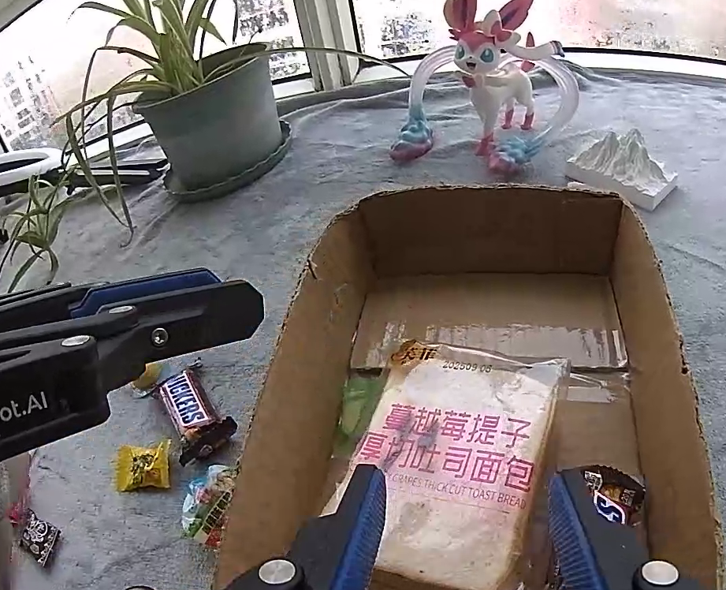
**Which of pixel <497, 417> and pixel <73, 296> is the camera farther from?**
Pixel <497, 417>

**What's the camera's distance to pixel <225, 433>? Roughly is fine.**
26cm

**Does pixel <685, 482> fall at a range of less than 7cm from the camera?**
Nope

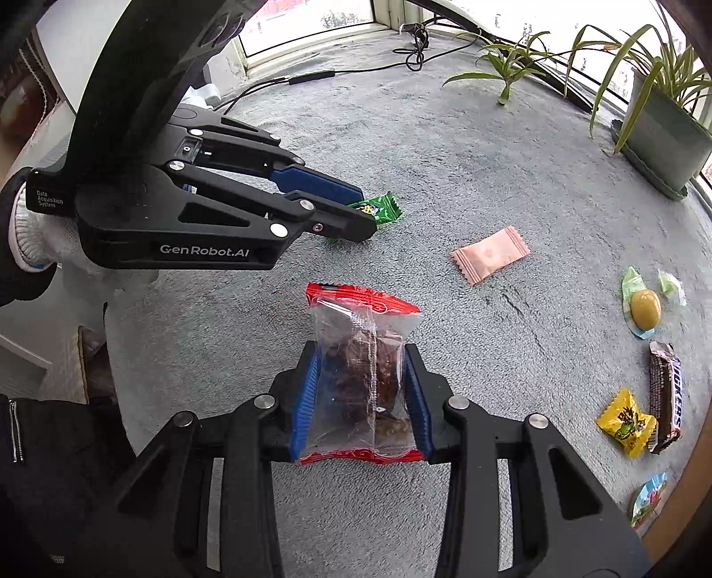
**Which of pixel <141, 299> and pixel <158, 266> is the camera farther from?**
Pixel <141, 299>

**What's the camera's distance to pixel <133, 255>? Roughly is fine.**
7cm

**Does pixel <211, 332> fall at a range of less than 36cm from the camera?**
Yep

